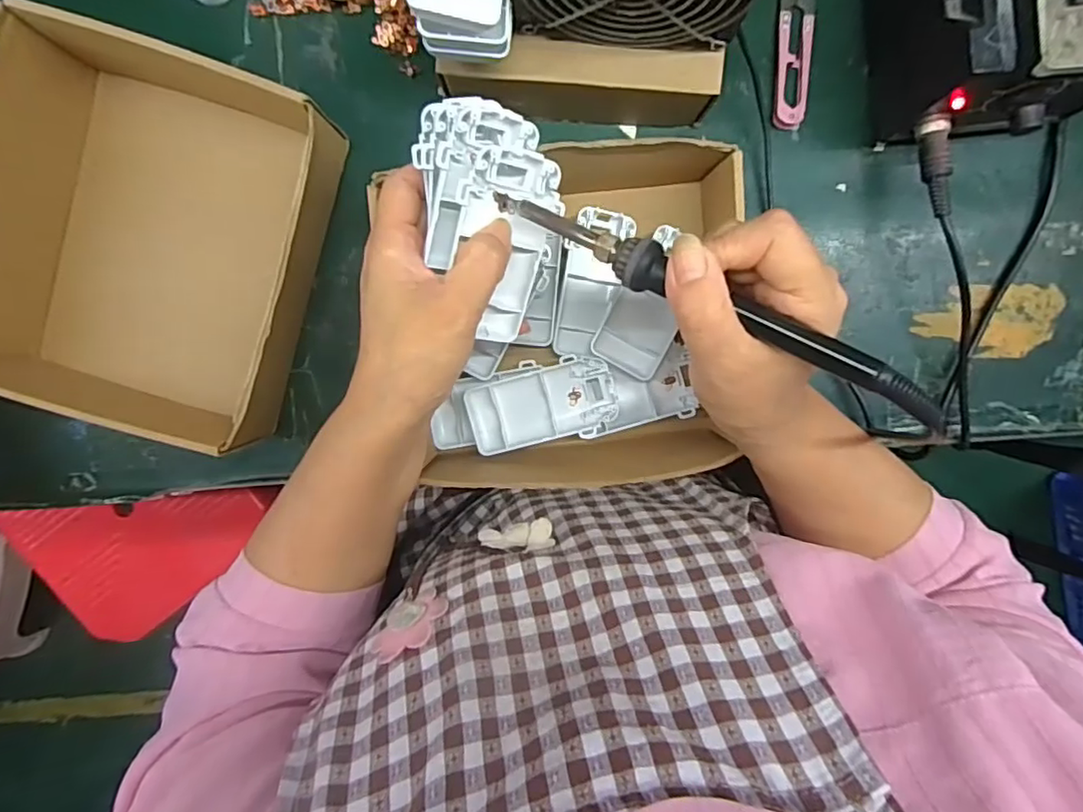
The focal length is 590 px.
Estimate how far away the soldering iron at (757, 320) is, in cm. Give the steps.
Edge pixels: (495, 194), (936, 405)
Actual span across the line of sight ~ 21.3 cm
Apparent span = sqrt((936 - 495)**2 + (405 - 194)**2) = 489 px
Depth = focal length * actual span / apparent span = 590 * 21.3 / 489 = 25.7 cm
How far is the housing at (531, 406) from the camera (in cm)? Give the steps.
Edge pixels: (468, 422), (614, 385)
Actual span across the line of sight ~ 9.7 cm
Apparent span = sqrt((614 - 468)**2 + (422 - 385)**2) = 151 px
Depth = focal length * actual span / apparent span = 590 * 9.7 / 151 = 37.9 cm
